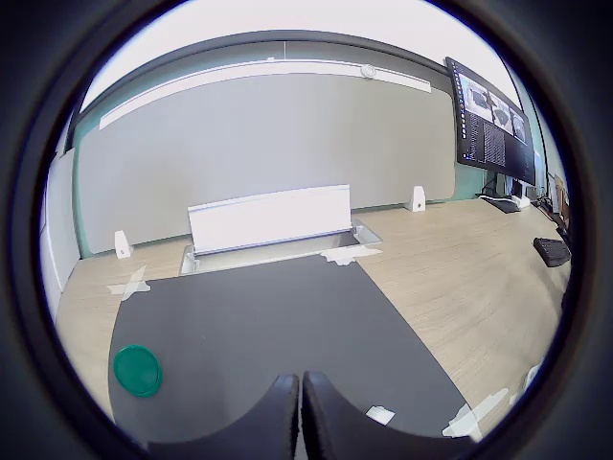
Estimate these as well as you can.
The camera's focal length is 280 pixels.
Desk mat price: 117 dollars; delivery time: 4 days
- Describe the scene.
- A wide-angle view shows a light wooden desk with a dark mat taped onto it and a grey partition behind. A round green item and a small white piece rest on the mat, with dark gripper fingers at the bottom edge. On the right are a lit screen and a black keyboard.
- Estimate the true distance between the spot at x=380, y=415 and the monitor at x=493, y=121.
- about 81.9 cm
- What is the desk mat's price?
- The desk mat costs 117 dollars.
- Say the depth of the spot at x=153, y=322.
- about 28.0 cm
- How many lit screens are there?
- Just one
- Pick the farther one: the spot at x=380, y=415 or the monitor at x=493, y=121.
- the monitor
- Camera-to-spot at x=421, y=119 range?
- about 51.3 cm
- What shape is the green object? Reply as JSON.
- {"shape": "round"}
